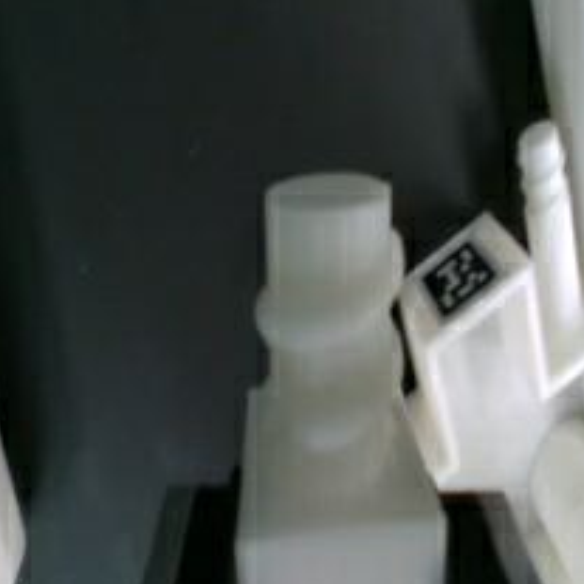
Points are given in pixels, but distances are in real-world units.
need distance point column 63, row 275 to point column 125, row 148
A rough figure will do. 35 mm.
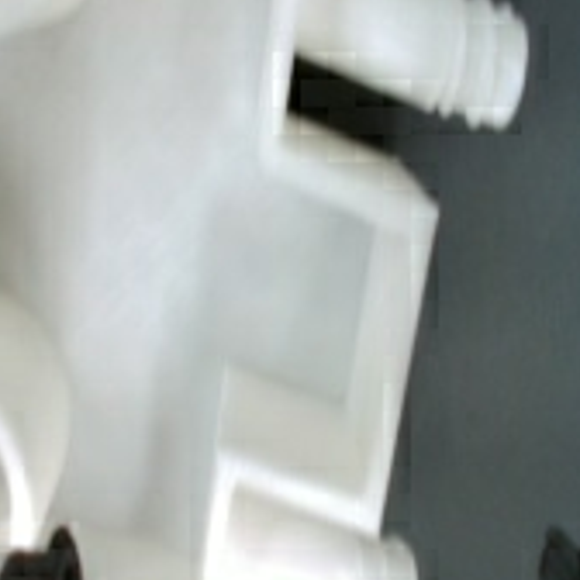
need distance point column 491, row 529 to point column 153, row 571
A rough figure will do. 89 mm.
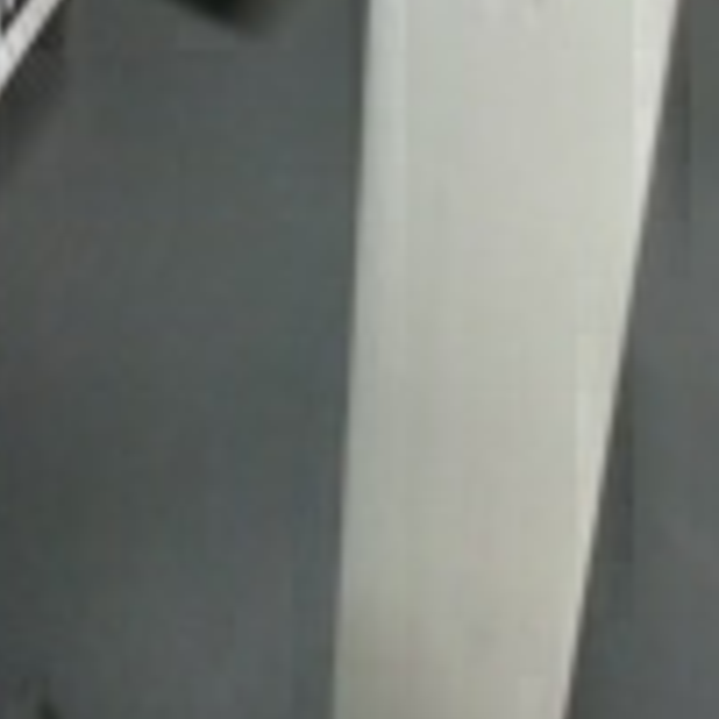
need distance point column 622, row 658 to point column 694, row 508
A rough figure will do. 27 mm.
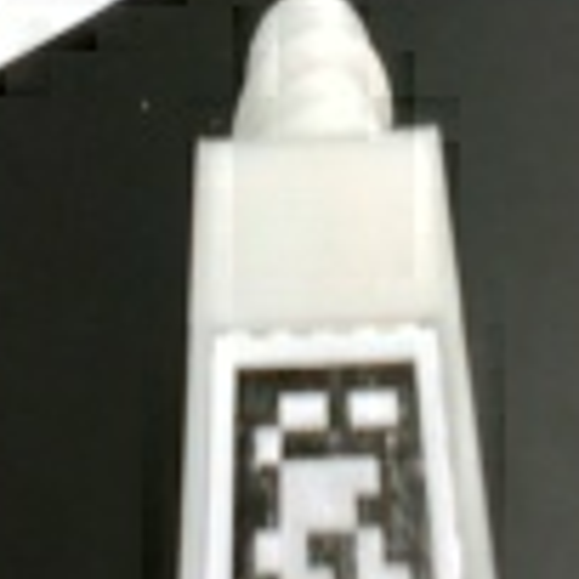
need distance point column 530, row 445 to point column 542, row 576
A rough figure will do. 14 mm.
